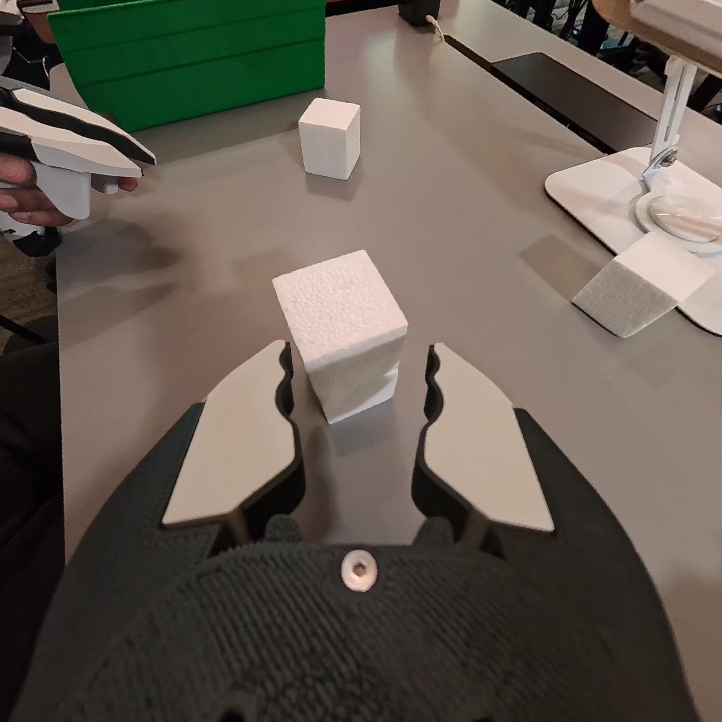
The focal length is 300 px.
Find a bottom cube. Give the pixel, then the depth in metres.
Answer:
(363, 398), 0.190 metres

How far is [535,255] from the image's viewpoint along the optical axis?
281mm

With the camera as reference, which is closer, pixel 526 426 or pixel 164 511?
pixel 164 511

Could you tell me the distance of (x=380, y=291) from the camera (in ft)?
0.45

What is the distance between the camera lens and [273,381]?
0.10 metres

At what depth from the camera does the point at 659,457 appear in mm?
199

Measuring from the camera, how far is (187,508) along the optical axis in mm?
63

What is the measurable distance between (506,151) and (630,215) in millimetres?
150

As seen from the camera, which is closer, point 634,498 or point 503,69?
point 634,498

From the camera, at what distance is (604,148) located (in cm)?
36.5

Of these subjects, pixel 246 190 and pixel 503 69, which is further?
pixel 503 69

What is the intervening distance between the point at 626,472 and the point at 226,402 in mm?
242

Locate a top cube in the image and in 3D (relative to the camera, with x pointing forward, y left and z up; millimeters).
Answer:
[340,308], at (133, 9, 23)

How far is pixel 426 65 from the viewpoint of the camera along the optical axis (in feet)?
1.49

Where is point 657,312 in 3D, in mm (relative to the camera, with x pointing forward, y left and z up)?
(208, -204, 33)

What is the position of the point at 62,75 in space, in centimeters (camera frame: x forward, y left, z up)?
(43.5, 42.8, 41.1)

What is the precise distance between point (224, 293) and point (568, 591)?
276mm

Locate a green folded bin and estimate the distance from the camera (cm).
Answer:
[187, 58], 33.5 cm

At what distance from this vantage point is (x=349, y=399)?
182 millimetres

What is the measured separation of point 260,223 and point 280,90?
243 millimetres
